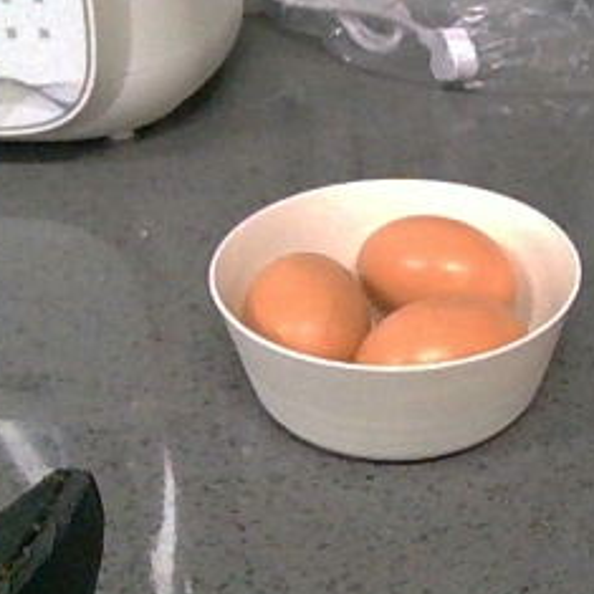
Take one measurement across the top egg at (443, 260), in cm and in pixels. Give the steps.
Real size ≈ 5.3 cm
Edge pixels: (357, 266), (506, 257)
Size in the image = sqrt((506 - 357)^2 + (266 - 257)^2) = 149 px
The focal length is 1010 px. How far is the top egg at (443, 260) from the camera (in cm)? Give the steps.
Distance = focal length * real size / size in the image = 1010 * 5.3 / 149 = 35.9 cm
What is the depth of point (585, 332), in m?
0.379
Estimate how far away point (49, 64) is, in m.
0.466
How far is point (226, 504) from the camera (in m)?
0.299
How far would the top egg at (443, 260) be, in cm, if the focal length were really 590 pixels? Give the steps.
Distance = focal length * real size / size in the image = 590 * 5.3 / 149 = 21.0 cm
